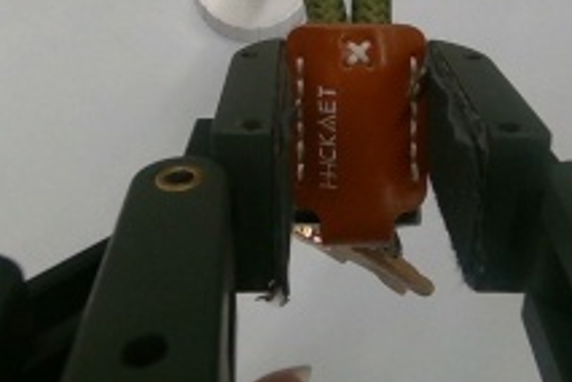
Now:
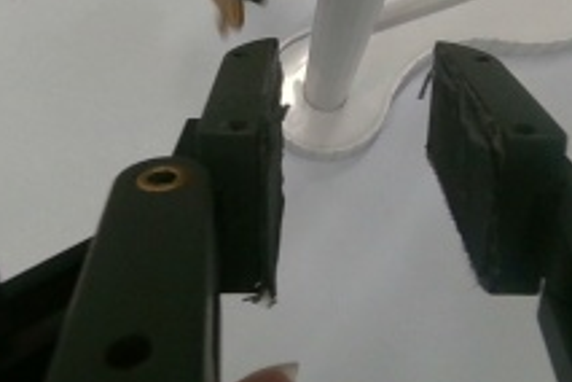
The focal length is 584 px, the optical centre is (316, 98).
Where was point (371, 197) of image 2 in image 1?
hidden
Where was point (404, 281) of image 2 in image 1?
hidden
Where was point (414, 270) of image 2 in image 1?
hidden
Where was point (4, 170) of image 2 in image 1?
out of view
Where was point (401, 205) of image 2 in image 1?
hidden
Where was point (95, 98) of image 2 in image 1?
out of view
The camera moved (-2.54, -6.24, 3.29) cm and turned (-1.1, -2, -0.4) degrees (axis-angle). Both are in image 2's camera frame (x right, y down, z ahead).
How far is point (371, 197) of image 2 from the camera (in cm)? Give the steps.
In image 1: hidden, so can't triangulate
Depth ≈ 26.0 cm
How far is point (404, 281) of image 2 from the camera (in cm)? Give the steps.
In image 1: hidden, so can't triangulate
Depth ≈ 25.1 cm
